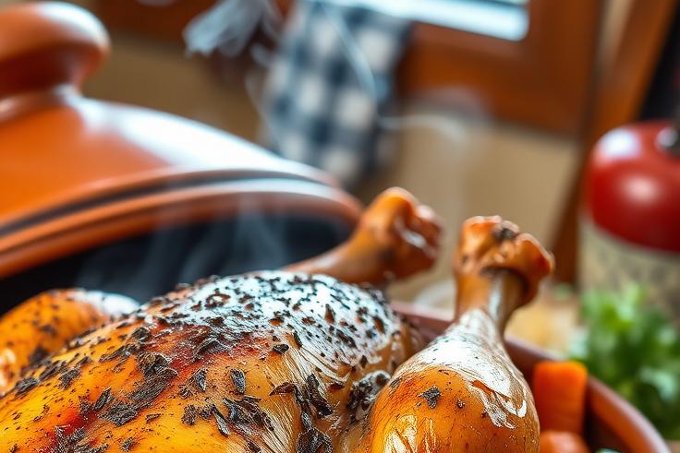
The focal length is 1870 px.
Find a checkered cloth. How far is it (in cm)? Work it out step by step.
Location: (333, 87)
Endpoints: (320, 166), (348, 7)
Apparent span = √((348 - 320)² + (166 - 7)²) = 161 px
Physical span ≈ 14.8 cm
Depth = focal length × physical span / apparent span = 1870 × 14.8 / 161 = 171.9 cm
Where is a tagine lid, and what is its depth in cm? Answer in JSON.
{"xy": [37, 182], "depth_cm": 89.8}
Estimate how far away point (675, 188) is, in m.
1.281
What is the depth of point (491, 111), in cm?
165.1
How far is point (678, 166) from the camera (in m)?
1.298
